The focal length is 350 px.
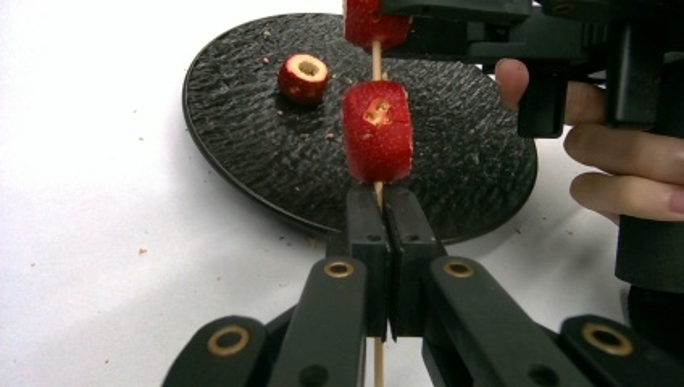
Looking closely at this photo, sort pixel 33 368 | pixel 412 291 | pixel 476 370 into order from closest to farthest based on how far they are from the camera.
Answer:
pixel 476 370 < pixel 412 291 < pixel 33 368

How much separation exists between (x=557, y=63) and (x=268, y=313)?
154mm

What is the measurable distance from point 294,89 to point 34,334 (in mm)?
157

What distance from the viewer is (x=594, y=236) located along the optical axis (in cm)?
20.3

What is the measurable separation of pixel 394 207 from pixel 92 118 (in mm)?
181

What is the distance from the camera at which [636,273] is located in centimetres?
12.8

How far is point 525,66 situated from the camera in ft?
0.469

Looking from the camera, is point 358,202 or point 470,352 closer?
point 470,352

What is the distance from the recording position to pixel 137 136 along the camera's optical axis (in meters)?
0.185

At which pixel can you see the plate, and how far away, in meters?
[258,145], 0.178 meters

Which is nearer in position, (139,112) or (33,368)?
(33,368)

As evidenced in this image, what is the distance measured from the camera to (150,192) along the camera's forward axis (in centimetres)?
16.4

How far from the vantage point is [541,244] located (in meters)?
0.191

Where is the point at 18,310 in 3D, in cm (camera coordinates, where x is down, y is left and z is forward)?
(4.1, 11.5, 12.3)

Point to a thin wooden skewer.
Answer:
(375,62)

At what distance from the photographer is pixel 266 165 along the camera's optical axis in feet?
0.551

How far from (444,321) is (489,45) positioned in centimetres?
11.9

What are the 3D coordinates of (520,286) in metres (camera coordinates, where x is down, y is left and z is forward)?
(0.045, -0.087, 0.171)

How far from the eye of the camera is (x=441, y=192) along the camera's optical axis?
0.598ft
